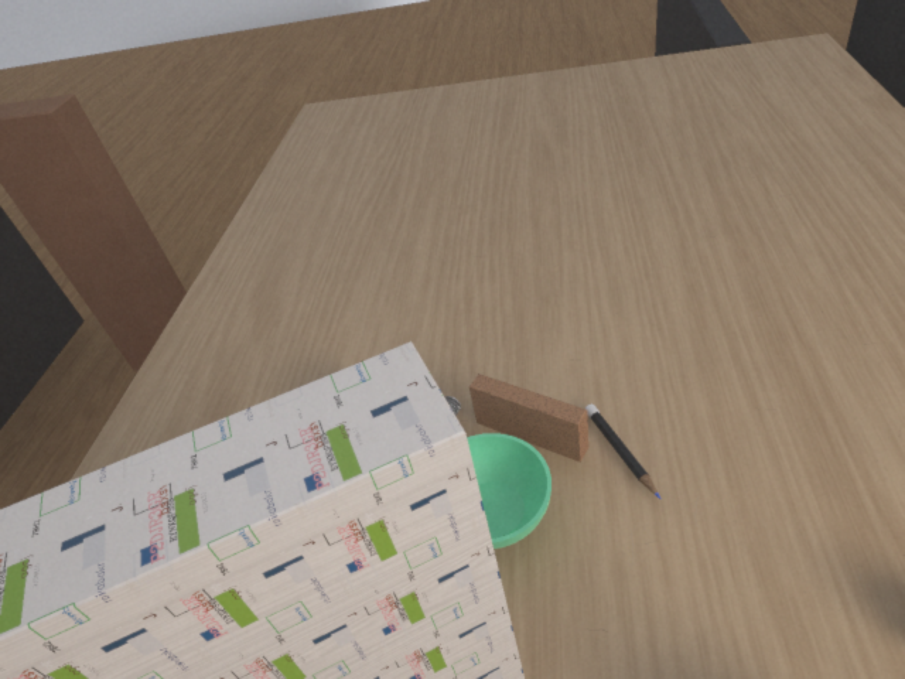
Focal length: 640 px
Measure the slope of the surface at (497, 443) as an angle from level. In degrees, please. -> 74
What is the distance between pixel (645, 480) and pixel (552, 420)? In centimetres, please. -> 8
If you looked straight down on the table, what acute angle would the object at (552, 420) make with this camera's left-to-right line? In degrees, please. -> 33
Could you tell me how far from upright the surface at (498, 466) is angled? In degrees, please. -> 41
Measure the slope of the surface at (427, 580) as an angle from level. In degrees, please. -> 90
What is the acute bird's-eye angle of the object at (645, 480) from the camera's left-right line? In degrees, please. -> 69
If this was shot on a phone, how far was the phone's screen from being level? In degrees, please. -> 49
